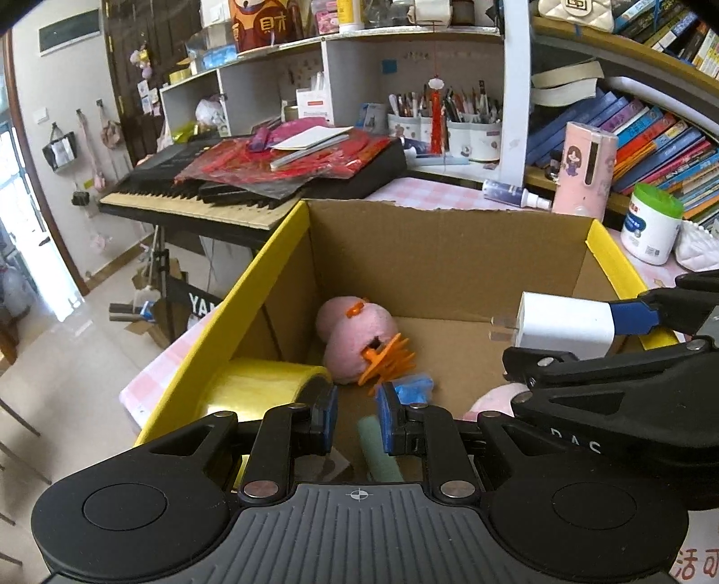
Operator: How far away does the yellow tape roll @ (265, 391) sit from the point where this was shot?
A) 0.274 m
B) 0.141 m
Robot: B)
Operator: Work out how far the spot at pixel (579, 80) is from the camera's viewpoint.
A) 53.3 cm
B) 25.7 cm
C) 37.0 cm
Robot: C)
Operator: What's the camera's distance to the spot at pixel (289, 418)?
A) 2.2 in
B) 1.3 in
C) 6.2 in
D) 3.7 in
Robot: D)
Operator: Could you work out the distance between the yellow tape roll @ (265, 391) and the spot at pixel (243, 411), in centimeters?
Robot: 1.4 cm
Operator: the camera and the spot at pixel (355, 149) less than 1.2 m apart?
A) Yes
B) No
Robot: A)
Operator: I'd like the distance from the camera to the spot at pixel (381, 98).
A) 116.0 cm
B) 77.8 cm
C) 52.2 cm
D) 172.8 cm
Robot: B)
